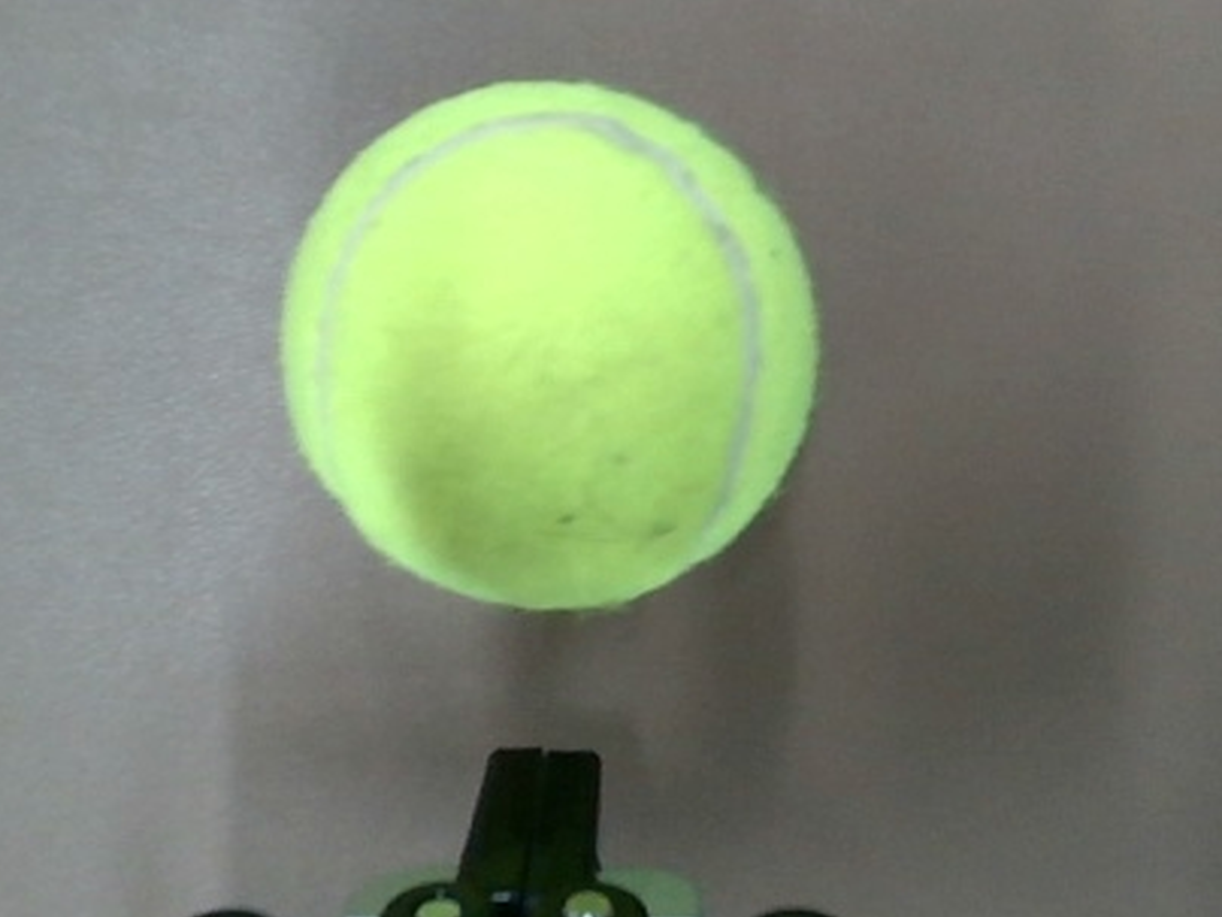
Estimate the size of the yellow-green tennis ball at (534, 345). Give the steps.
True span ~ 6.4 cm
Opposite edges: (282, 345), (815, 345)
Apparent span = 815 - 282 = 533 px
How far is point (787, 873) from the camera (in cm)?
17.9
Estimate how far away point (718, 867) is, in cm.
17.8
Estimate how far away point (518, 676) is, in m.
0.175
